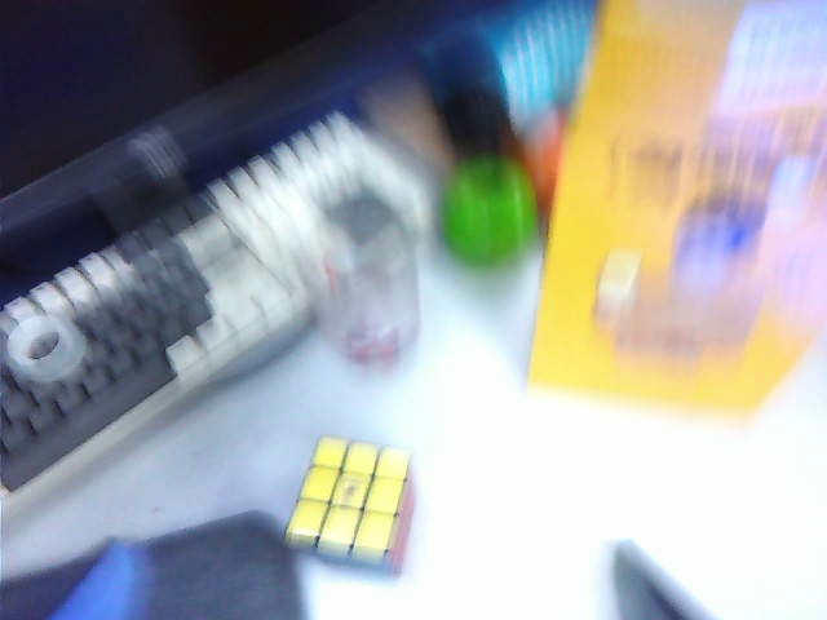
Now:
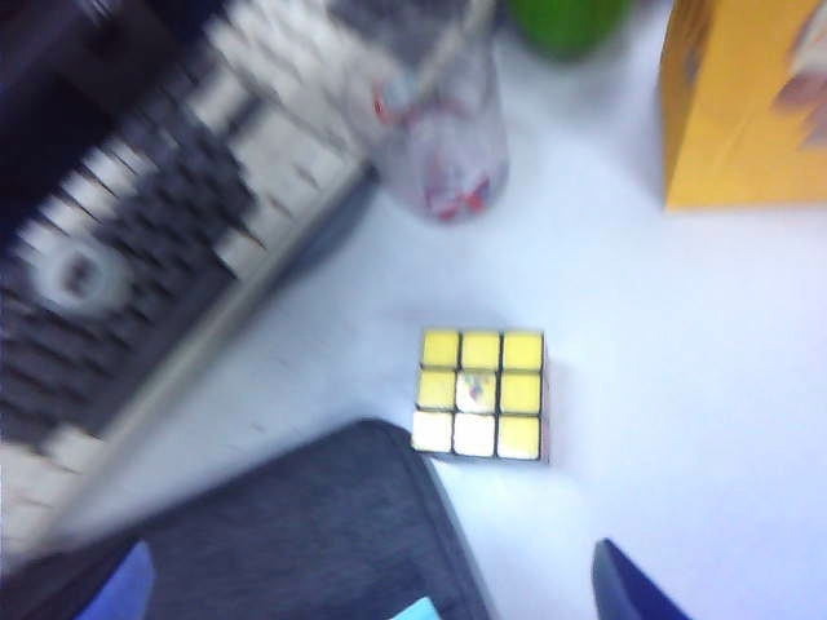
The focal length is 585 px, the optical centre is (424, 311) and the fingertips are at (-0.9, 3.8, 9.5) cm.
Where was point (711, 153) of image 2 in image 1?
[554, 346]
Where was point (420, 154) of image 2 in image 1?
[350, 305]
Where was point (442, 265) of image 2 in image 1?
[351, 396]
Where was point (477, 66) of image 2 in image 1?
[404, 253]
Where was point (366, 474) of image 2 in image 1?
[242, 561]
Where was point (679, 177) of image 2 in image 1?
[533, 362]
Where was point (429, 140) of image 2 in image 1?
[358, 296]
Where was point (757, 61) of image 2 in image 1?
[576, 285]
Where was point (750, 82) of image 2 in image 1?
[573, 298]
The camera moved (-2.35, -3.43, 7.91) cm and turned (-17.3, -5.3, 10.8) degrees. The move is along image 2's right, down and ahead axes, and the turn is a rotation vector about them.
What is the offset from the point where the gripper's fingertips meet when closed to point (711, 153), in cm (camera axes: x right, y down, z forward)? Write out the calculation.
Same point in image 1: (554, 346)
Lens distortion: small
Corrected for the turn = (554, 346) rotated by (17.3, 5.3, -10.8) degrees = (605, 134)
Shift in x = 605 - 711 = -106 px
Pixels from centre = 605 - 424 = 181 px
Depth = (focal length · move right - pixels from centre · move ahead) / shift = (585 · (-2.35) - 181 · 7.91) / (-106) = (-1374.75 - 1431.71) / (-106) = -2806.46 / (-106) = 26.5 cm
Right of the camera ≈ 12.8 cm
Down from the camera ≈ -7.1 cm
Offset = (right, down, depth) - fingertips = (12.8, -7.1, 26.5) - (-0.9, 3.8, 9.5) = (13.7, -10.9, 17.0) cm
Between the fingers? no
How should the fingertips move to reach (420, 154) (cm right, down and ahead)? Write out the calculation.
Same point in image 1: (350, 305)
Lens distortion: small
Corrected for the turn = (350, 305) rotated by (17.3, 5.3, -10.8) degrees = (385, 134)
Shift in x = 385 - 420 = -35 px
Pixels from centre = 385 - 424 = -39 px
Depth = (focal length · move right - pixels from centre · move ahead) / shift = (585 · (-2.35) - (-39) · 7.91) / (-35) = (-1374.75 - (-308.49)) / (-35) = -1066.26 / (-35) = 30.5 cm
Right of the camera = (x - centre x) · depth / focal length = (420 - 424) · 30.5 / 585 = -0.2 cm
Down from the camera = (y - centre y) · depth / focal length = (154 - 311) · 30.5 / 585 = -8.2 cm
Offset = (right, down, depth) - fingertips = (-0.2, -8.2, 30.5) - (-0.9, 3.8, 9.5) = (0.7, -12.0, 21.0) cm
Between the fingers? no
